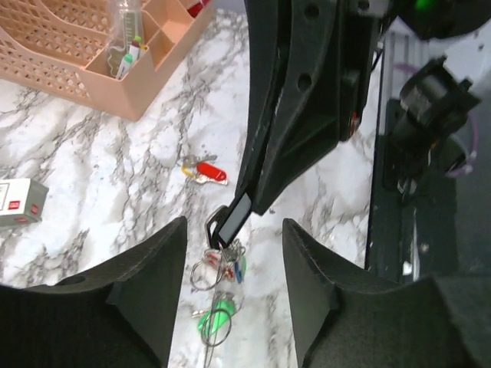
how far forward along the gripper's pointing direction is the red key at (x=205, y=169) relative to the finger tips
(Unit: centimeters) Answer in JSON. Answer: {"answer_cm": 24}
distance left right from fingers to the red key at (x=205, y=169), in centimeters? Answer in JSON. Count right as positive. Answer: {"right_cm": -6}
